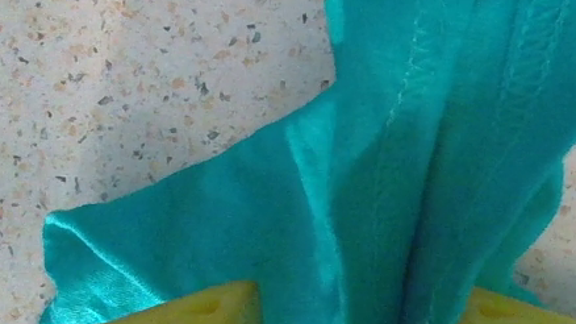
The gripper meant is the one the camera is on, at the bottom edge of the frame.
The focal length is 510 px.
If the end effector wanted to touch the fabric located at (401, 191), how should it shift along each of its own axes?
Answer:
Right: 0.9 cm; up: 2.1 cm; forward: 0.7 cm
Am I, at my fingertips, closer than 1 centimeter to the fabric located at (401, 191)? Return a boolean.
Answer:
False
